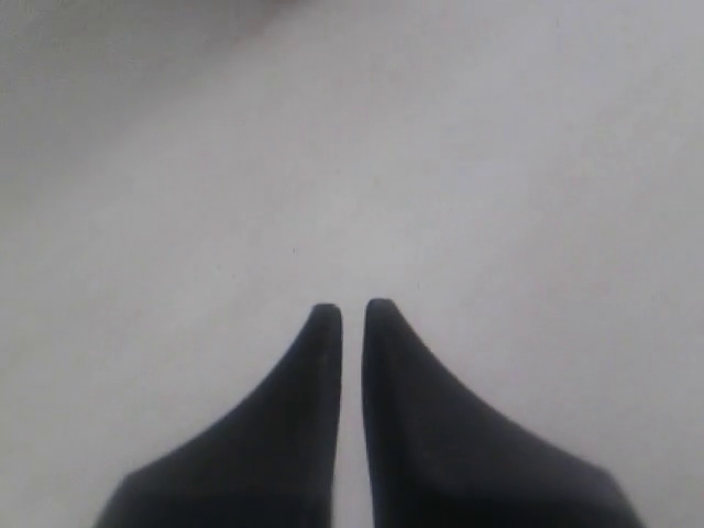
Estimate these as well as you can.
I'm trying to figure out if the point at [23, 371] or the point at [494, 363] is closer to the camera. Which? the point at [494, 363]
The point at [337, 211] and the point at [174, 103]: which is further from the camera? the point at [174, 103]
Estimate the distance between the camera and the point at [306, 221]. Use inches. ~15.6 inches
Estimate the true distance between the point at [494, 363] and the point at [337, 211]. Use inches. ~5.9 inches
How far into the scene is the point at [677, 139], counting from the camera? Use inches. ~14.5 inches
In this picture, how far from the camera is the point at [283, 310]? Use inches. ~14.9 inches
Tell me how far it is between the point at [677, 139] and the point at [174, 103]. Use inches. ~15.0 inches
